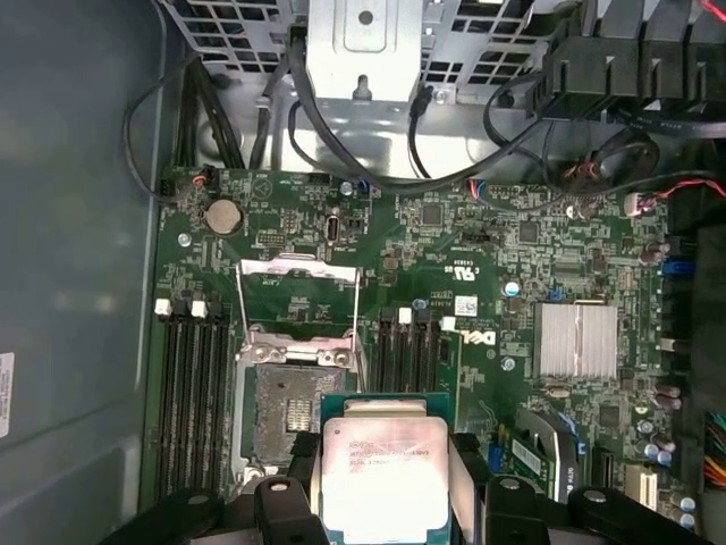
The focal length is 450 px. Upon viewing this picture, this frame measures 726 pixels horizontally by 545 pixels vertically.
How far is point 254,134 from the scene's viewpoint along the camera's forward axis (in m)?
0.288

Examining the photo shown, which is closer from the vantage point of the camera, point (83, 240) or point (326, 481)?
point (326, 481)

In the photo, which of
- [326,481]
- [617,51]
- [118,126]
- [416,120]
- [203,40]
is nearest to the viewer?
[326,481]

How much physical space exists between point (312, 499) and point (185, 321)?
16.3 cm

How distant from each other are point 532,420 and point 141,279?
22.4cm

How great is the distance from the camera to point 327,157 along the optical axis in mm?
284

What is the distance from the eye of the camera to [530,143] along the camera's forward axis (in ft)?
0.878

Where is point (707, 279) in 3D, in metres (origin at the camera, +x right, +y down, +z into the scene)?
(0.181, 0.001, 0.231)

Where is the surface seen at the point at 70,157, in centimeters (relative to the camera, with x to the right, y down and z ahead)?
(-12.2, -5.0, 18.7)

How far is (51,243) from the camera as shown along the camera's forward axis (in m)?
0.178

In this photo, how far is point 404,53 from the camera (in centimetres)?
18.9

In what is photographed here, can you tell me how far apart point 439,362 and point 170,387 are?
155mm

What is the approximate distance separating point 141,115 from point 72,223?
0.276 ft

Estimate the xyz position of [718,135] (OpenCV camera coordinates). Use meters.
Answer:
(0.147, -0.058, 0.183)

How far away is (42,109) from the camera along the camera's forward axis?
16.7 centimetres

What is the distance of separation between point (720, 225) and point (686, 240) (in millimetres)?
24

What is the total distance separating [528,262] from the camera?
0.267 m

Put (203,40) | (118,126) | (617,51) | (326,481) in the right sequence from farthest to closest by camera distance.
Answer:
(203,40) > (118,126) > (617,51) > (326,481)

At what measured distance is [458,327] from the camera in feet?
0.869

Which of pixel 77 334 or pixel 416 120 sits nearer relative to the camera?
pixel 77 334

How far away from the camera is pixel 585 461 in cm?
26.0

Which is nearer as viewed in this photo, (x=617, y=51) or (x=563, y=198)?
(x=617, y=51)

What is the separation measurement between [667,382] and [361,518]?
21.2 cm
